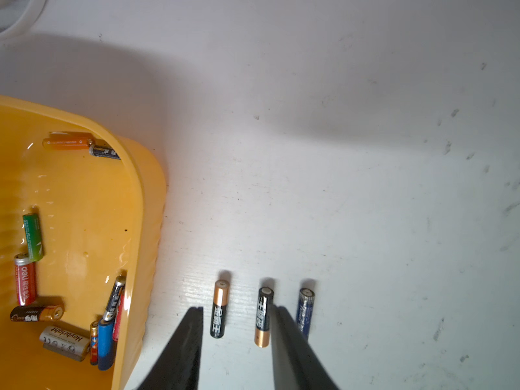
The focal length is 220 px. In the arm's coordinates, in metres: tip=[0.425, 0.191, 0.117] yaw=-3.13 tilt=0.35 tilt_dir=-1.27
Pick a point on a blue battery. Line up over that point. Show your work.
Blue battery: pixel (107, 345)
Where the gripper would land: (246, 238)
Gap right in the picture ≈ -0.133 m
Gap up in the picture ≈ -0.100 m
Picture right, in the arm's axes = (cos(yaw), sin(yaw)) = (cos(-3.13), sin(-3.13)) = (-1.000, -0.012)
Picture up, in the arm's axes = (-sin(yaw), cos(yaw)) = (0.012, -1.000)
Move = gap right × picture right + gap up × picture up = -0.133 × (-1.000, -0.012) + (-0.100) × (0.012, -1.000) = (0.132, 0.102) m
Target = tip + move = (0.425, 0.191) + (0.132, 0.102) = (0.557, 0.293) m
Distance to move = √(0.132² + 0.102²) = 0.167 m
Lined up before moving (within 0.02 m)? 0.167 ≥ 0.02, so no
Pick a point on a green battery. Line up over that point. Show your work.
Green battery: pixel (31, 218)
Where the gripper would land: (246, 238)
Gap right in the picture ≈ -0.203 m
Gap up in the picture ≈ 0.014 m
Picture right, in the arm's axes = (cos(yaw), sin(yaw)) = (cos(-3.13), sin(-3.13)) = (-1.000, -0.012)
Picture up, in the arm's axes = (-sin(yaw), cos(yaw)) = (0.012, -1.000)
Move = gap right × picture right + gap up × picture up = -0.203 × (-1.000, -0.012) + 0.014 × (0.012, -1.000) = (0.203, -0.012) m
Target = tip + move = (0.425, 0.191) + (0.203, -0.012) = (0.628, 0.179) m
Distance to move = √(0.203² + (-0.012)²) = 0.203 m
Lined up before moving (within 0.02 m)? 0.203 ≥ 0.02, so no
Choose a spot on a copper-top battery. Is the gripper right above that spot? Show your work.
Copper-top battery: pixel (221, 286)
Where the gripper would land: (246, 238)
Gap right in the picture ≈ -0.021 m
Gap up in the picture ≈ -0.039 m
Picture right, in the arm's axes = (cos(yaw), sin(yaw)) = (cos(-3.13), sin(-3.13)) = (-1.000, -0.012)
Picture up, in the arm's axes = (-sin(yaw), cos(yaw)) = (0.012, -1.000)
Move = gap right × picture right + gap up × picture up = -0.021 × (-1.000, -0.012) + (-0.039) × (0.012, -1.000) = (0.021, 0.039) m
Target = tip + move = (0.425, 0.191) + (0.021, 0.039) = (0.446, 0.230) m
Distance to move = √(0.021² + 0.039²) = 0.044 m
Lined up (within 0.02 m)? 0.044 ≥ 0.02, so no
